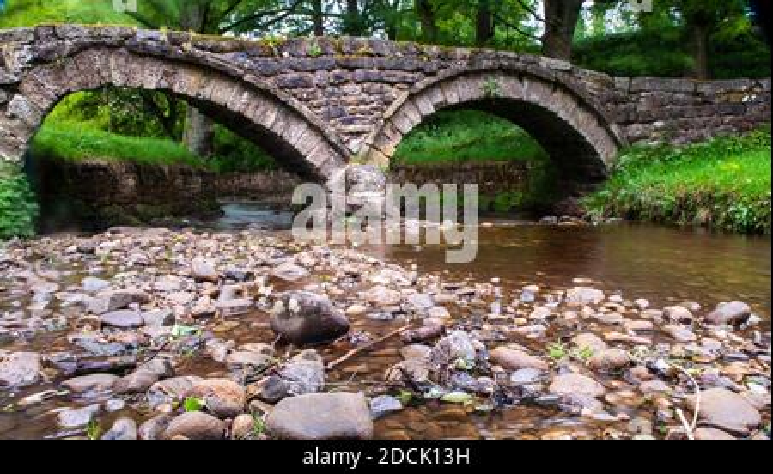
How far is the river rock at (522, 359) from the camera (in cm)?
297.0
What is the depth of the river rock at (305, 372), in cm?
275.4
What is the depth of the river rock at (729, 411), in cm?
230.5
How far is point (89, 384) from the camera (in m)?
2.695
